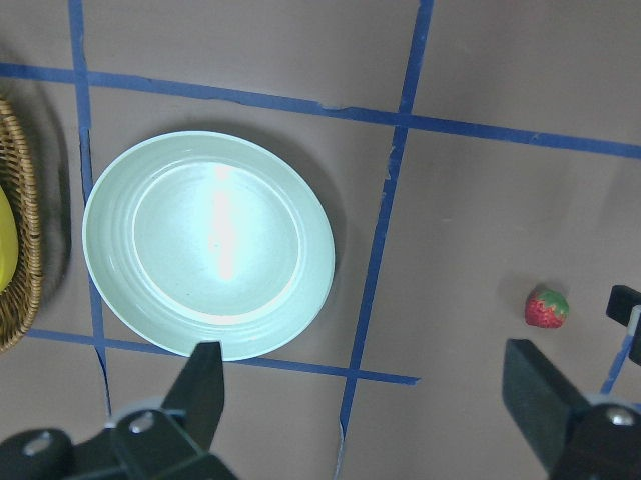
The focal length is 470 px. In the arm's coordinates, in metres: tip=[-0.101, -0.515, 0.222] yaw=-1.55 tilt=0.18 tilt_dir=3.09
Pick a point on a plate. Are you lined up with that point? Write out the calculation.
Plate: pixel (207, 242)
Spot straight below the gripper: (352, 182)
Offset right in the image ≈ -0.118 m
Offset up in the image ≈ -0.049 m
Image right, in the arm's axes = (cos(yaw), sin(yaw)) = (cos(-1.55), sin(-1.55)) = (0.021, -1.000)
Image up, in the arm's axes = (-sin(yaw), cos(yaw)) = (1.000, 0.021)
Move = offset right × image right + offset up × image up = -0.118 × (0.021, -1.000) + (-0.049) × (1.000, 0.021) = (-0.051, 0.117) m
Goal = tip + move = (-0.101, -0.515) + (-0.051, 0.117) = (-0.152, -0.398) m
Distance to move = √((-0.051)² + 0.117²) = 0.128 m
Lined up (within 0.02 m)? 0.128 ≥ 0.02, so no
